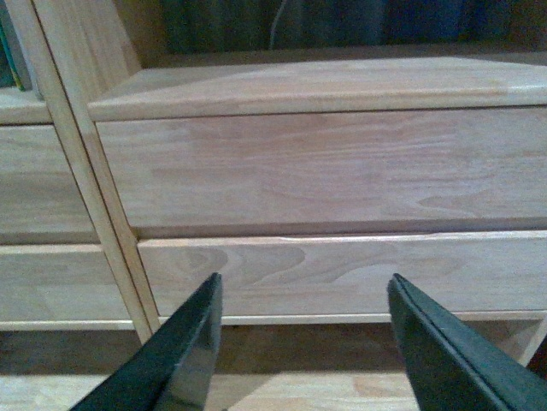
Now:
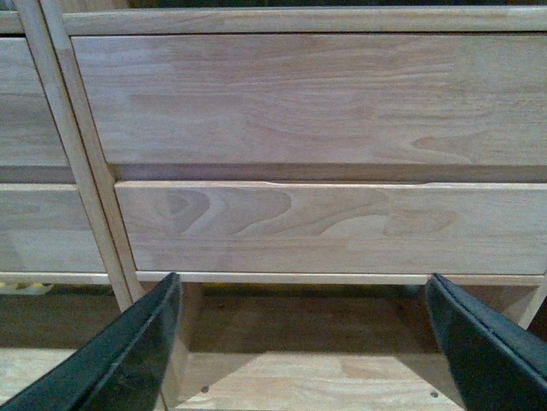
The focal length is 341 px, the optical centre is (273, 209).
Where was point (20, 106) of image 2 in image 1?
[49, 182]
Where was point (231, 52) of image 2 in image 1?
[246, 132]
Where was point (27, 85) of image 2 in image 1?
[55, 164]
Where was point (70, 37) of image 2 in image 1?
[95, 123]
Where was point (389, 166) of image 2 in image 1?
[397, 221]
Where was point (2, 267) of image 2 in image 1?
[33, 317]
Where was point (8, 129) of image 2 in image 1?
[38, 201]
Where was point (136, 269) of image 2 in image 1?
[159, 315]
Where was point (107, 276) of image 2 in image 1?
[131, 322]
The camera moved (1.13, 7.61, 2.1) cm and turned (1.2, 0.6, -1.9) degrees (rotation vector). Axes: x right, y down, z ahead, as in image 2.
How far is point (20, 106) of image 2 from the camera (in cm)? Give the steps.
Match in image 1: (49, 182)
Lens distortion: small
Corrected for the turn = (49, 182) rotated by (-1.2, -0.6, 1.9) degrees = (45, 182)
Shift in y = 182 − 106 = 76 px
Pixels from centre = 182 − 209 = -27 px
Depth = (focal length × move down − pixels from centre × move ahead) ÷ shift = (341 × 7.61 − (-27) × 2.1) ÷ 76 = (2595.01 − (-56.7)) ÷ 76 = 2651.71 ÷ 76 = 34.9 cm
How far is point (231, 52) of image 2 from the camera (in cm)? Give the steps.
Match in image 1: (246, 132)
Lens distortion: small
Corrected for the turn = (246, 132) rotated by (-1.2, -0.6, 1.9) degrees = (245, 139)
Shift in y = 139 − 52 = 87 px
Pixels from centre = 139 − 209 = -70 px
Depth = (focal length × move down − pixels from centre × move ahead) ÷ shift = (341 × 7.61 − (-70) × 2.1) ÷ 87 = (2595.01 − (-147)) ÷ 87 = 2742.01 ÷ 87 = 31.5 cm
